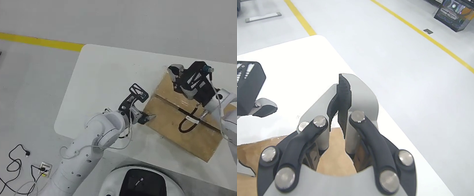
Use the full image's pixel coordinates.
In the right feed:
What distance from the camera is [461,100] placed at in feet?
4.68

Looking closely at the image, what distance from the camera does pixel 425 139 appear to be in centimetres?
114.9

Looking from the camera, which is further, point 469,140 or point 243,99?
point 469,140

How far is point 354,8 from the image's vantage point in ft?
6.87

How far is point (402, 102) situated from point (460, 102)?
0.60m

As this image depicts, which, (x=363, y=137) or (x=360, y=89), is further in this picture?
(x=360, y=89)

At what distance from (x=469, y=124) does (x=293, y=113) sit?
1.49 metres

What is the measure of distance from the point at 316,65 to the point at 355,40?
48.54 inches

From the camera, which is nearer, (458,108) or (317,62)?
(317,62)

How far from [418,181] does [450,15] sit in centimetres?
268.8

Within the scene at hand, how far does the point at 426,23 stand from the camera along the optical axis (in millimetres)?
2178

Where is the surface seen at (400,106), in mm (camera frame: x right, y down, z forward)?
(382, 78, 1265)

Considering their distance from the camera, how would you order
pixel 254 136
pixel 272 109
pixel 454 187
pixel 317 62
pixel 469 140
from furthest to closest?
pixel 469 140 > pixel 454 187 > pixel 317 62 > pixel 254 136 > pixel 272 109

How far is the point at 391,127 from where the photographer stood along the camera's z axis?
1.586ft

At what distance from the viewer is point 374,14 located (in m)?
2.07

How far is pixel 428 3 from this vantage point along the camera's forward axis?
266.8 cm

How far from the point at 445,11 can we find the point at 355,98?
114.70 inches

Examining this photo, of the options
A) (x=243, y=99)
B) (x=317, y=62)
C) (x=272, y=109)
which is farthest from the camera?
(x=317, y=62)

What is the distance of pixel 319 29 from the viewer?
1.67m

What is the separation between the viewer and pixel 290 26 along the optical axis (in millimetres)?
1609

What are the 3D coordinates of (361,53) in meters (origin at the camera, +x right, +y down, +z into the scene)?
(0.059, -0.501, 1.550)

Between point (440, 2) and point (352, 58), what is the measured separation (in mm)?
2361

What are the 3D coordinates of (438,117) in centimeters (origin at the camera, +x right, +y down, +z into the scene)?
(71.5, 17.4, 127.4)
